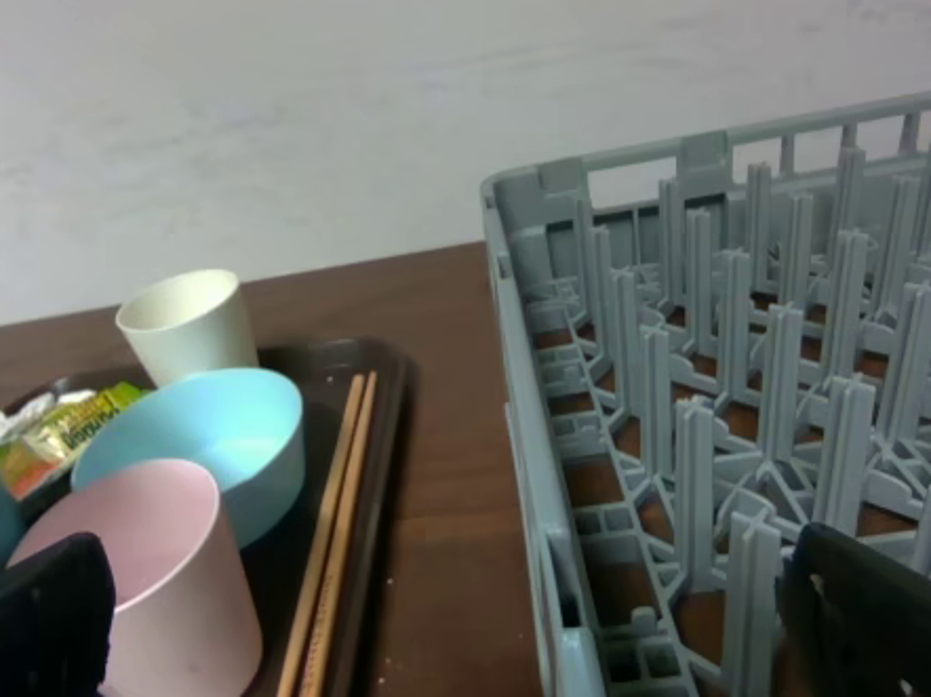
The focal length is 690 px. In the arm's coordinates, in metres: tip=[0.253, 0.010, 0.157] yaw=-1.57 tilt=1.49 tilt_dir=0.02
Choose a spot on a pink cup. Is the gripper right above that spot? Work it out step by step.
Pink cup: at (182, 666)
Spot straight below the gripper: below the image
Error right in the image ≈ -0.112 m
Error up in the image ≈ 0.080 m
Image right, in the arm's axes = (cos(yaw), sin(yaw)) = (cos(-1.57), sin(-1.57)) = (0.001, -1.000)
Image up, in the arm's axes = (-sin(yaw), cos(yaw)) = (1.000, 0.001)
Move = error right · image right + error up · image up = -0.112 · (0.001, -1.000) + 0.080 · (1.000, 0.001) = (0.080, 0.112) m
New position = tip + move = (0.253, 0.010) + (0.080, 0.112) = (0.333, 0.122) m
Distance to move = √(0.080² + 0.112²) = 0.138 m
Lined up (within 0.02 m)? 0.138 ≥ 0.02, so no
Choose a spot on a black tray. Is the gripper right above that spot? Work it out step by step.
Black tray: at (319, 365)
Spot straight below the gripper: below the image
Error right in the image ≈ -0.118 m
Error up in the image ≈ 0.341 m
Image right, in the arm's axes = (cos(yaw), sin(yaw)) = (cos(-1.57), sin(-1.57)) = (0.001, -1.000)
Image up, in the arm's axes = (-sin(yaw), cos(yaw)) = (1.000, 0.001)
Move = error right · image right + error up · image up = -0.118 · (0.001, -1.000) + 0.341 · (1.000, 0.001) = (0.341, 0.118) m
New position = tip + move = (0.253, 0.010) + (0.341, 0.118) = (0.594, 0.128) m
Distance to move = √(0.341² + 0.118²) = 0.361 m
Lined up (within 0.02 m)? 0.361 ≥ 0.02, so no
